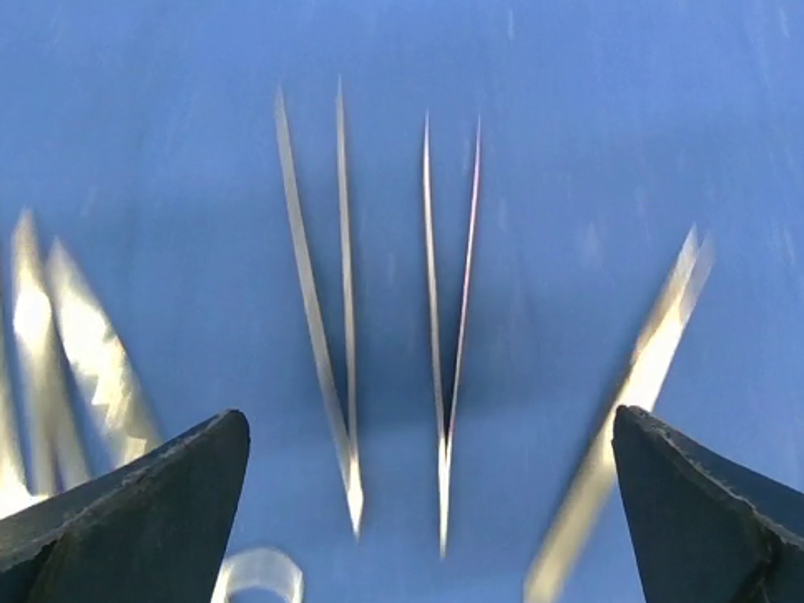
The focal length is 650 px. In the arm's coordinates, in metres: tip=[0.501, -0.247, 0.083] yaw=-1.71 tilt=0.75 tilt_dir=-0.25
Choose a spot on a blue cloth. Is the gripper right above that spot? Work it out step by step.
Blue cloth: at (758, 73)
Where the gripper would land: (421, 373)
Gap right in the image ≈ 0.105 m
Gap up in the image ≈ 0.092 m
Image right, in the arm's axes = (cos(yaw), sin(yaw)) = (cos(-1.71), sin(-1.71)) = (-0.139, -0.990)
Image up, in the arm's axes = (-sin(yaw), cos(yaw)) = (0.990, -0.139)
Move = gap right * image right + gap up * image up = 0.105 * (-0.139, -0.990) + 0.092 * (0.990, -0.139) = (0.076, -0.117) m
Target = tip + move = (0.501, -0.247) + (0.076, -0.117) = (0.577, -0.364) m
Distance to move = sqrt(0.076^2 + (-0.117)^2) = 0.140 m
Lined up (within 0.02 m)? 0.140 >= 0.02, so no
